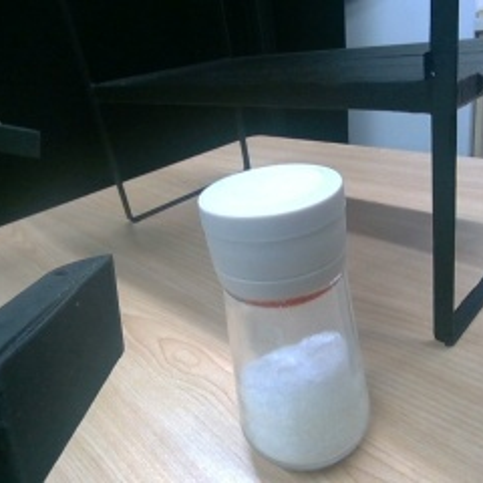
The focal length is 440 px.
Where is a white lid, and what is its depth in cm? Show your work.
Pixel: (276, 238)
Opposite edges: (207, 237), (344, 228)
Size in pixels = √((344 - 207)² + (237 - 228)²) = 137 px
Real size ≈ 4.9 cm
Distance = focal length · real size / size in pixels = 440 · 4.9 / 137 = 15.7 cm
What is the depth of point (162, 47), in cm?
140.9
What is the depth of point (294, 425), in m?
0.185
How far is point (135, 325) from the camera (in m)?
0.327
